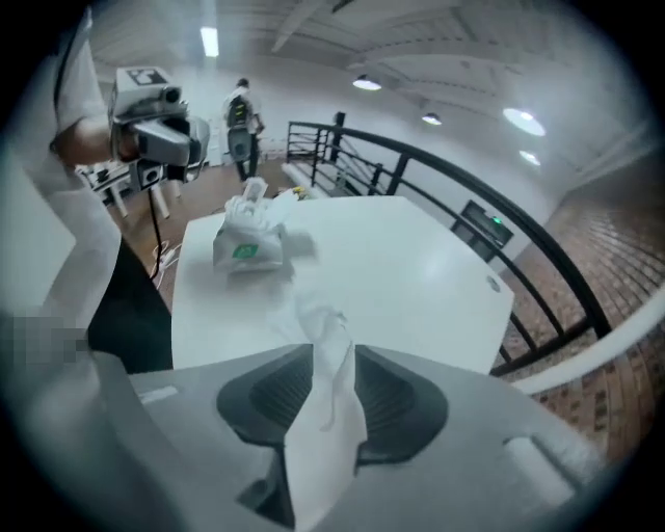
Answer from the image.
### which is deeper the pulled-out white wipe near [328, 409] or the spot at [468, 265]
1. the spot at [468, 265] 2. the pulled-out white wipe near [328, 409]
1. the spot at [468, 265]

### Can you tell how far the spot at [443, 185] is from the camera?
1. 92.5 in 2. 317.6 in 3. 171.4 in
3. 171.4 in

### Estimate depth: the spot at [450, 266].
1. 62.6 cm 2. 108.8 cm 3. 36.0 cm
3. 36.0 cm

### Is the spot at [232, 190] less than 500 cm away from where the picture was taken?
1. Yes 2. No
1. Yes

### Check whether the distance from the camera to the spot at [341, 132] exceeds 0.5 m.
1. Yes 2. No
1. Yes

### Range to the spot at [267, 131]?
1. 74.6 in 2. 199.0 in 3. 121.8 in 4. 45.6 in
3. 121.8 in

